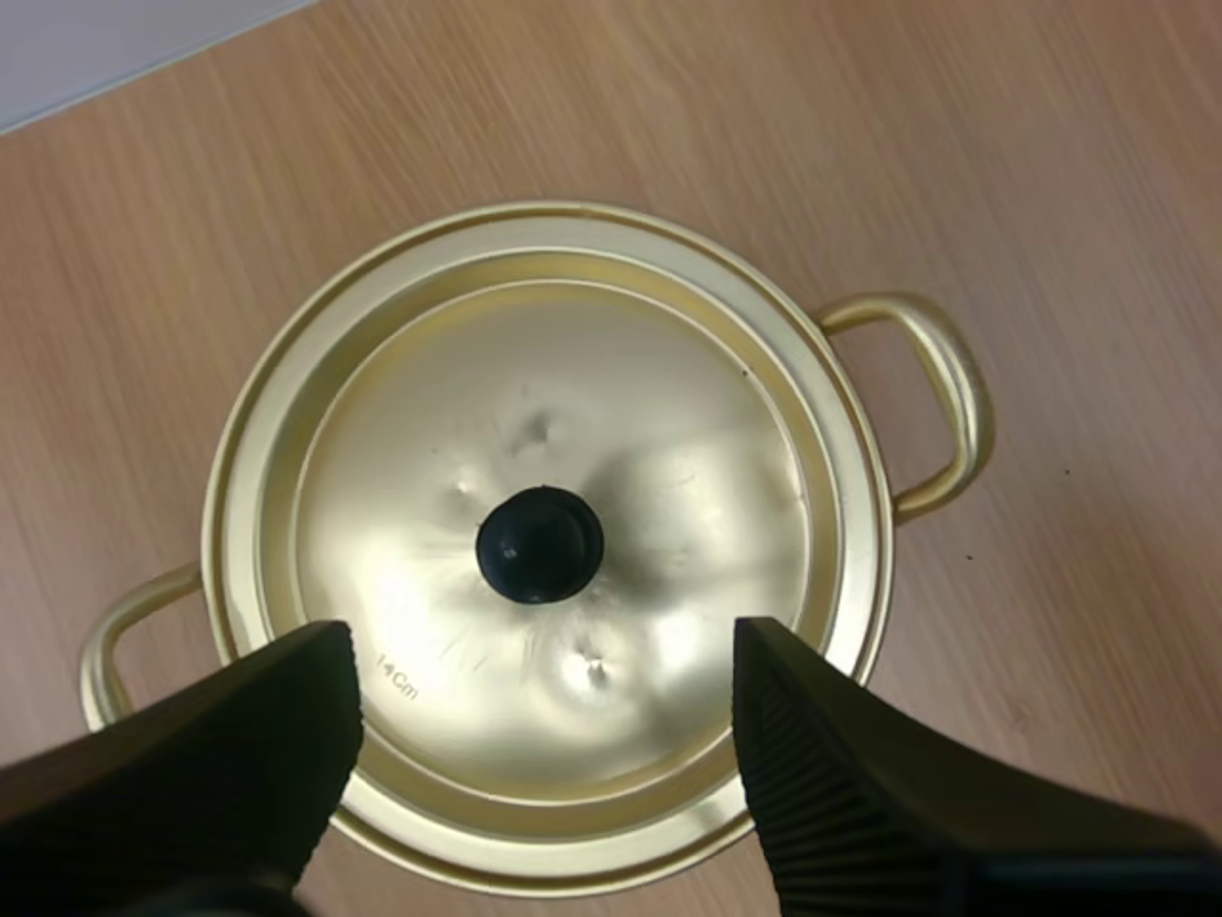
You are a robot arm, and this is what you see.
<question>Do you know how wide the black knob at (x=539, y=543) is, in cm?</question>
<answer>Approx. 2.8 cm.</answer>
